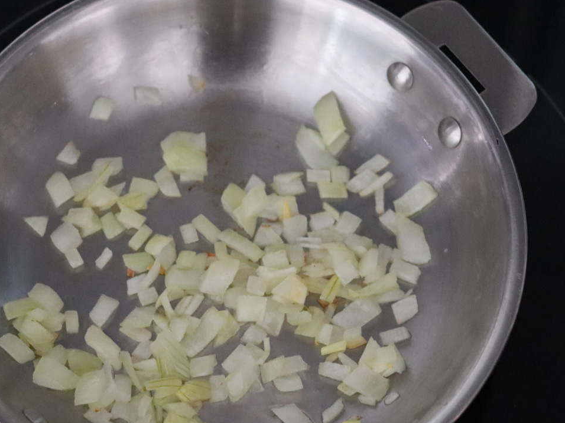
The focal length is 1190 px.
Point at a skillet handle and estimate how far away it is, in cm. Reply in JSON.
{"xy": [477, 58], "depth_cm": 48.1}
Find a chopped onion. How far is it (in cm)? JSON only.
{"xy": [328, 118], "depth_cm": 51.2}
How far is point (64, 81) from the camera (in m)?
0.511
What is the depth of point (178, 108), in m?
0.526
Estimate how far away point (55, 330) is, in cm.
47.1
